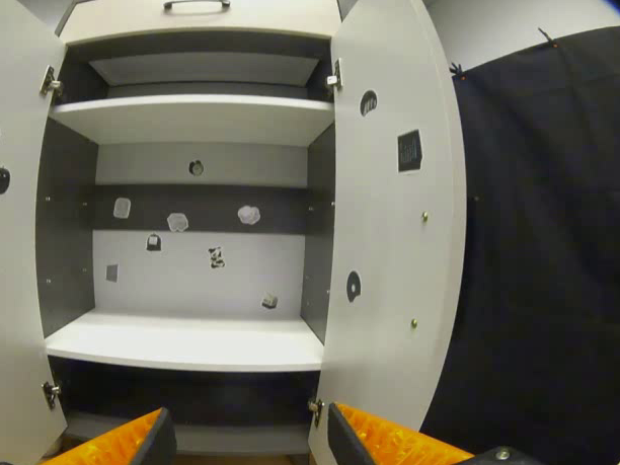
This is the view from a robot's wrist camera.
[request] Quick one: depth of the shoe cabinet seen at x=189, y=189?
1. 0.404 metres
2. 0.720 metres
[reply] 2. 0.720 metres
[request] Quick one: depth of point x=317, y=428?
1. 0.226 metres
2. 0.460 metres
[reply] 2. 0.460 metres
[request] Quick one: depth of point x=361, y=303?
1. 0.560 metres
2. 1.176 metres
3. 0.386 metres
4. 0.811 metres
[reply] 3. 0.386 metres
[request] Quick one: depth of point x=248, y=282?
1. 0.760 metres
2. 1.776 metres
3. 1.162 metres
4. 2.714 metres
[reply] 1. 0.760 metres
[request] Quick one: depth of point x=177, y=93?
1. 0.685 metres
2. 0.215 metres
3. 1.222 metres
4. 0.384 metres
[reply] 1. 0.685 metres
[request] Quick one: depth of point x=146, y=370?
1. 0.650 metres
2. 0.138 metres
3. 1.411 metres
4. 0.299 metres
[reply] 1. 0.650 metres
